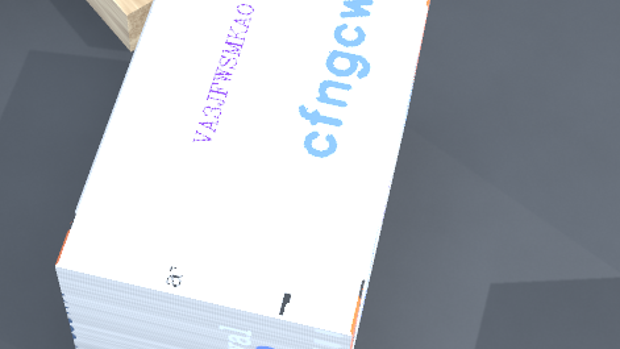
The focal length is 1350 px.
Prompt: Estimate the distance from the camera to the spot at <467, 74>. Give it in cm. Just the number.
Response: 50.0

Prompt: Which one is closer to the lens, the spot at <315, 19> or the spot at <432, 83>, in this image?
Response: spot at <315, 19>

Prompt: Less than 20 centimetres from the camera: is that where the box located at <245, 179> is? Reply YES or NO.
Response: NO

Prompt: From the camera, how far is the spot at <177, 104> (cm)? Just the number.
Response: 39.1

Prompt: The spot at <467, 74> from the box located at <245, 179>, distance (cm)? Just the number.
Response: 14.8

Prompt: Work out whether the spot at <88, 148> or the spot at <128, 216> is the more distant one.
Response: spot at <88, 148>

